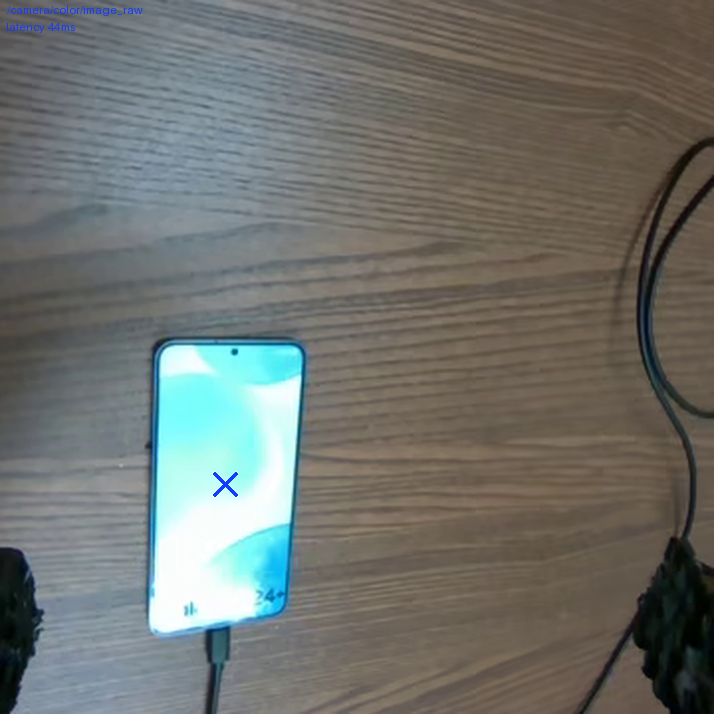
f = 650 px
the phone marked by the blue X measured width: 74 mm
